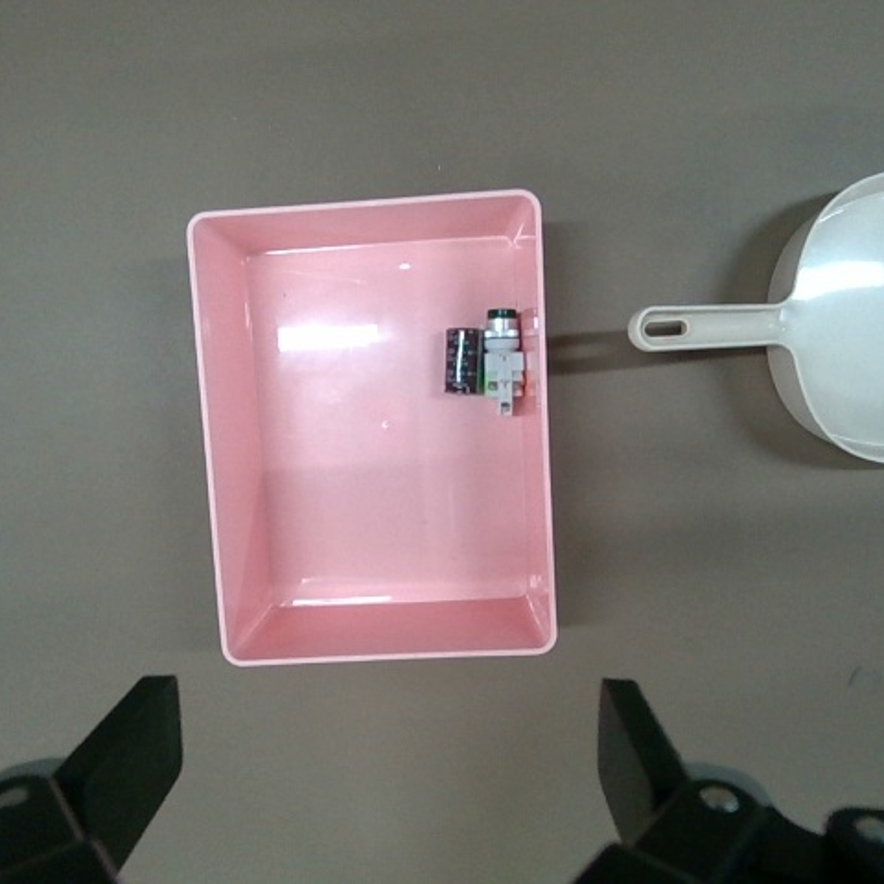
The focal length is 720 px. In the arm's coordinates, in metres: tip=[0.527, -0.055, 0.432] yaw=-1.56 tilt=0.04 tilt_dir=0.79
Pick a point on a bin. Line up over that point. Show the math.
Bin: pixel (374, 479)
Spot straight below the gripper: (437, 492)
Error right in the picture: about -0.053 m
Error up in the picture: about 0.012 m
Picture right, in the arm's axes = (cos(yaw), sin(yaw)) = (cos(-1.56), sin(-1.56)) = (0.011, -1.000)
Picture up, in the arm's axes = (-sin(yaw), cos(yaw)) = (1.000, 0.011)
Move = error right * picture right + error up * picture up = -0.053 * (0.011, -1.000) + 0.012 * (1.000, 0.011) = (0.011, 0.053) m
Target = tip + move = (0.527, -0.055) + (0.011, 0.053) = (0.538, -0.002) m
Distance to move = sqrt(0.011^2 + 0.053^2) = 0.054 m
Lined up before moving (within 0.02 m)? 0.054 >= 0.02, so no
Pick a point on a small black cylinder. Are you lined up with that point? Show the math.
Small black cylinder: pixel (465, 361)
Spot straight below the gripper: (437, 492)
Error right in the picture: about 0.024 m
Error up in the picture: about 0.107 m
Picture right, in the arm's axes = (cos(yaw), sin(yaw)) = (cos(-1.56), sin(-1.56)) = (0.011, -1.000)
Picture up, in the arm's axes = (-sin(yaw), cos(yaw)) = (1.000, 0.011)
Move = error right * picture right + error up * picture up = 0.024 * (0.011, -1.000) + 0.107 * (1.000, 0.011) = (0.107, -0.023) m
Target = tip + move = (0.527, -0.055) + (0.107, -0.023) = (0.634, -0.078) m
Distance to move = sqrt(0.107^2 + (-0.023)^2) = 0.109 m
Lined up (within 0.02 m)? 0.109 >= 0.02, so no
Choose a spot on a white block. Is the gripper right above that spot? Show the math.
White block: pixel (503, 361)
Spot straight below the gripper: (437, 492)
Error right in the picture: about 0.053 m
Error up in the picture: about 0.104 m
Picture right, in the arm's axes = (cos(yaw), sin(yaw)) = (cos(-1.56), sin(-1.56)) = (0.011, -1.000)
Picture up, in the arm's axes = (-sin(yaw), cos(yaw)) = (1.000, 0.011)
Move = error right * picture right + error up * picture up = 0.053 * (0.011, -1.000) + 0.104 * (1.000, 0.011) = (0.105, -0.052) m
Target = tip + move = (0.527, -0.055) + (0.105, -0.052) = (0.632, -0.107) m
Distance to move = sqrt(0.105^2 + (-0.052)^2) = 0.117 m
Lined up (within 0.02 m)? 0.117 >= 0.02, so no
